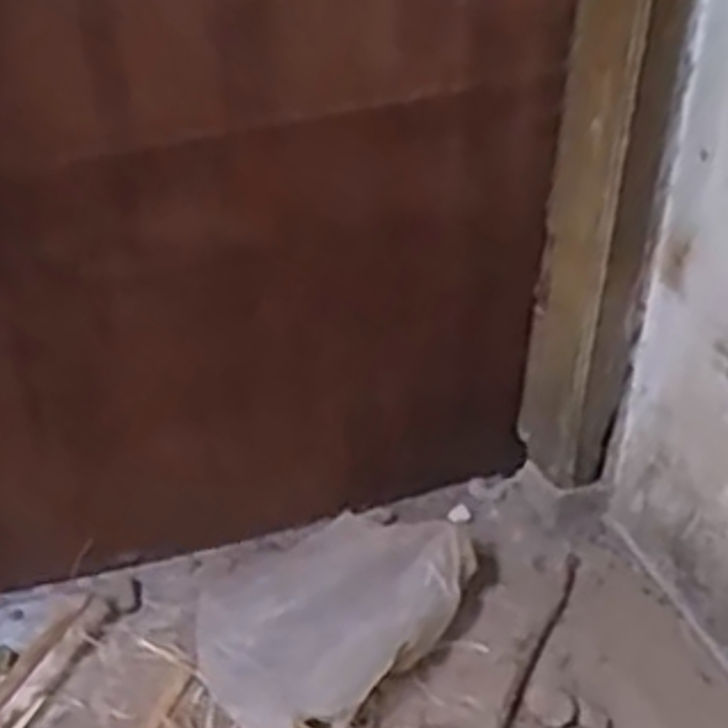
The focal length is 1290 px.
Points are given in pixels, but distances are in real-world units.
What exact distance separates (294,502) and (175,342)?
0.294m

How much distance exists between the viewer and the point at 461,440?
1.526 m

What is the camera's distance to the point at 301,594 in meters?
1.330

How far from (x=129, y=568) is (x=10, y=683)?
8.84 inches

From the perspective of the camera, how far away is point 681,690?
1337 mm

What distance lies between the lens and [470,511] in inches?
60.58

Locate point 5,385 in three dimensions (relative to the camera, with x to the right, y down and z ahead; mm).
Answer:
(-353, 21, 1241)

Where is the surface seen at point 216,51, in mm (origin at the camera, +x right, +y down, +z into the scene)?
(-134, -280, 1159)

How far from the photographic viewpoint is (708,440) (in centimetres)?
131.8

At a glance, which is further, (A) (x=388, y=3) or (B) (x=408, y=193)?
(B) (x=408, y=193)

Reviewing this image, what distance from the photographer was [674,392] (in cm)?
135.8

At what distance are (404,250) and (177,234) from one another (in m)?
0.248

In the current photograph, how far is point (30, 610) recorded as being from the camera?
55.44 inches

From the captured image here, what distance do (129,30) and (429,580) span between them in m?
0.627

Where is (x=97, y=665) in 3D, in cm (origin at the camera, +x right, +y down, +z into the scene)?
(-28.5, 32.2, 134.4)

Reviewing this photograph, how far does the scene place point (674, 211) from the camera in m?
1.288

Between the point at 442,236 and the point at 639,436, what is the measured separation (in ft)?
1.033

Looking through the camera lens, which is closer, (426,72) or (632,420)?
(426,72)

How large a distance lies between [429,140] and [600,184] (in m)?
0.171

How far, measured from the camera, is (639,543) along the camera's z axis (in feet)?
4.961
